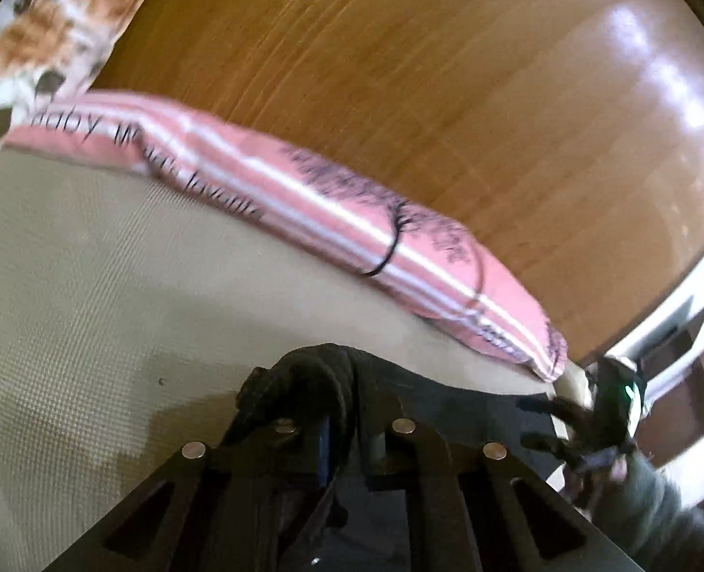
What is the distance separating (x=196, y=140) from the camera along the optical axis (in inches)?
7.44

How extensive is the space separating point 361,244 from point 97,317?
218mm

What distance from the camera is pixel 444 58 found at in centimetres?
28.3

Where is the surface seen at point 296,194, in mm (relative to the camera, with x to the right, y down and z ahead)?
(-45, -75, 230)

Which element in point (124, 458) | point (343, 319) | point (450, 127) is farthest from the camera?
point (450, 127)

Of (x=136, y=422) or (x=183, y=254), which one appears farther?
(x=183, y=254)

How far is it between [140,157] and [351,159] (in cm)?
28.9

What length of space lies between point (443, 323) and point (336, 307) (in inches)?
6.29

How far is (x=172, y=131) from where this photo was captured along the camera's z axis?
17.7 cm

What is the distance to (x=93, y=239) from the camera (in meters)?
0.138

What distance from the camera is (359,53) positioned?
28.3 centimetres

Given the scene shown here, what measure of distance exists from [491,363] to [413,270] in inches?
8.87

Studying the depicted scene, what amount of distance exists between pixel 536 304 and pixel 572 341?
53.1 centimetres

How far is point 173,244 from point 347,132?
285mm

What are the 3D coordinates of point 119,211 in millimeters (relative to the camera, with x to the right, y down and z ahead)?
(-168, -55, 161)

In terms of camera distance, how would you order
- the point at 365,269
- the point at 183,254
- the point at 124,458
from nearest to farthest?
1. the point at 124,458
2. the point at 183,254
3. the point at 365,269

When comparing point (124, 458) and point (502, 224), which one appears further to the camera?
point (502, 224)

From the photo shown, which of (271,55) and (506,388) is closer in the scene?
(271,55)

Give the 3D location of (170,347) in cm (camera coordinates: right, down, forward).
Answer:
(-10.3, 3.5, 14.5)

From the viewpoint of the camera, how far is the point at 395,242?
27.4 centimetres

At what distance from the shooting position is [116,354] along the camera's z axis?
0.120 meters

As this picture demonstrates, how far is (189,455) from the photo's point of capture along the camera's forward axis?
0.061m

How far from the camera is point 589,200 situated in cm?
42.6
